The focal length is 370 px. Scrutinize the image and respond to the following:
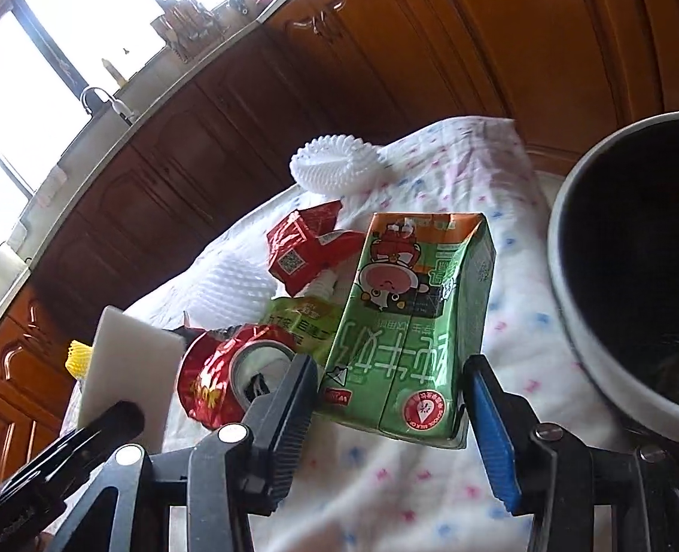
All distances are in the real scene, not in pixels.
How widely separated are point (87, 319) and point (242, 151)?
39.35 inches

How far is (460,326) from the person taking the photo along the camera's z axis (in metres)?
0.114

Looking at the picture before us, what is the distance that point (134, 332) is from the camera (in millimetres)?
174

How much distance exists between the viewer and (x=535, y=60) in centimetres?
53.5

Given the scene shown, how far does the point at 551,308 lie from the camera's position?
0.159m

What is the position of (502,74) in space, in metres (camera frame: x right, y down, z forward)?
(0.331, -0.426, 0.635)

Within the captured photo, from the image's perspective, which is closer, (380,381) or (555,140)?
(380,381)

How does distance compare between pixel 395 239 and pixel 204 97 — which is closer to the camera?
pixel 395 239

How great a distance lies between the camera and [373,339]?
0.397 feet

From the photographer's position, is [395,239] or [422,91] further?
[422,91]

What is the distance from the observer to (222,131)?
134.3cm

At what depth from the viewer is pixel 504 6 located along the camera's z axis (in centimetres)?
48.1

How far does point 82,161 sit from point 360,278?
1.984 metres

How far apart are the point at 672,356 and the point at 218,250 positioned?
1.688 feet

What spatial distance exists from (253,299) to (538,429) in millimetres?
224

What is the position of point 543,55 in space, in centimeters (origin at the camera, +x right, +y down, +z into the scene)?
(36.1, -40.9, 51.1)

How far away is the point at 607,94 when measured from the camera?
0.459 metres
